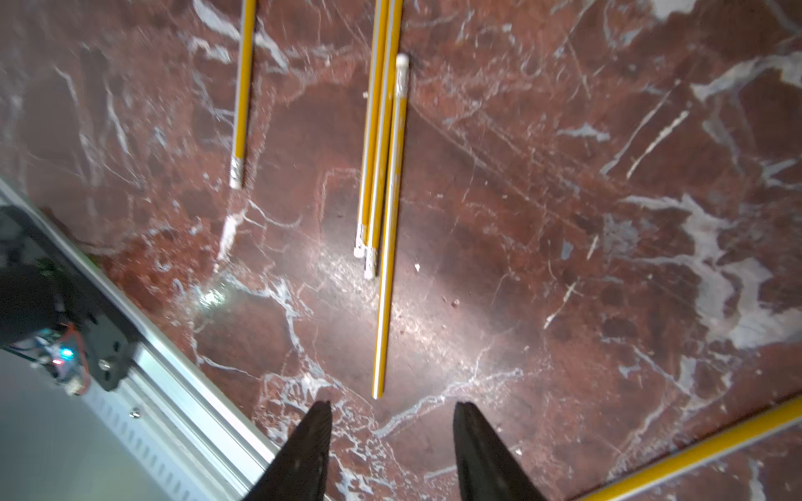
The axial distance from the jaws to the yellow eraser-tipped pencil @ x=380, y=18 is 13 cm.
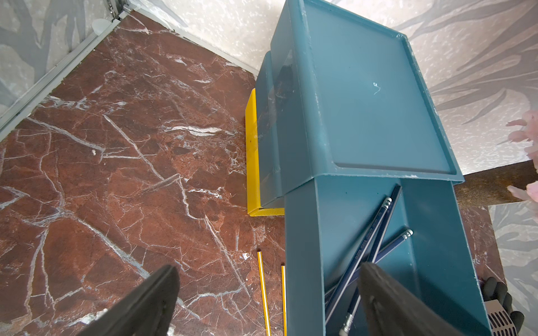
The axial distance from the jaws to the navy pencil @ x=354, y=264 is 7 cm.
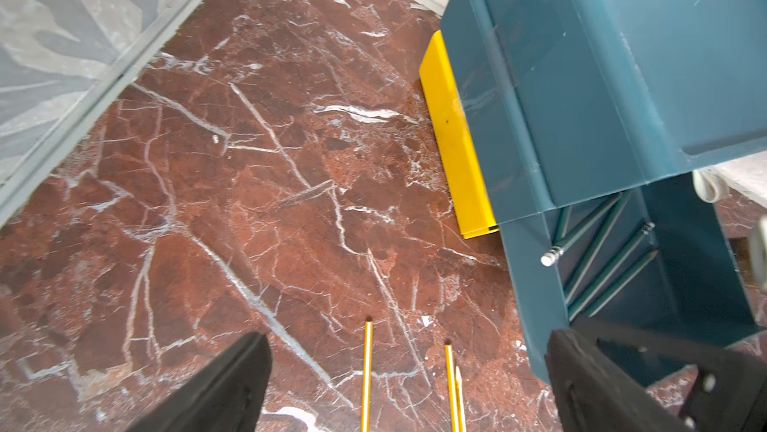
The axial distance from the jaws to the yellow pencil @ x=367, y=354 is 12 cm.
